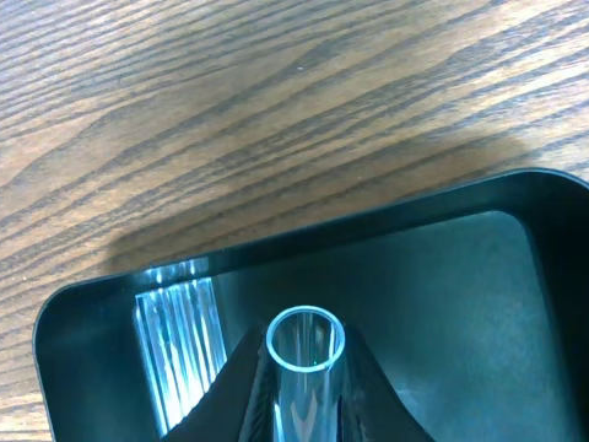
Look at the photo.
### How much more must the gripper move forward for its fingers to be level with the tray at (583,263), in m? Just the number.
0.028

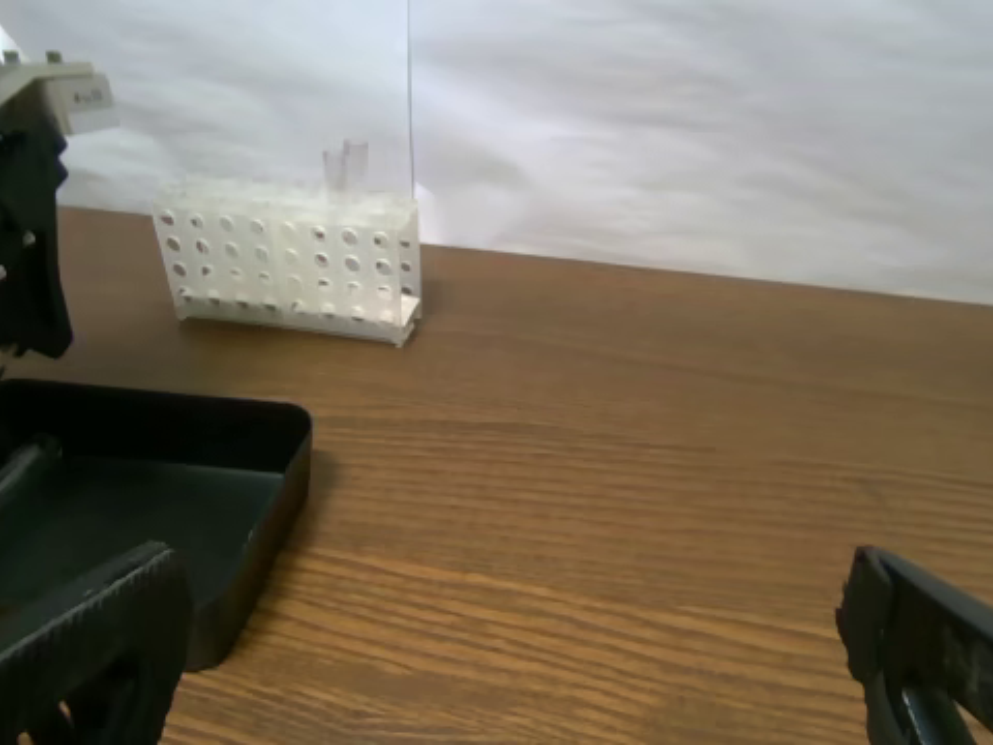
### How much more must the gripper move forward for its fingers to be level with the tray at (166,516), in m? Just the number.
0.191

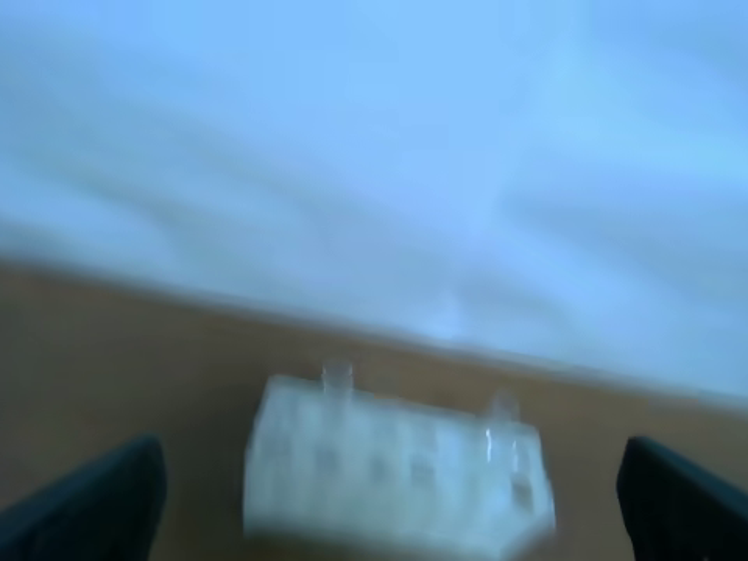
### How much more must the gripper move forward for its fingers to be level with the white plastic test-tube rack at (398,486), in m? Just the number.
0.143

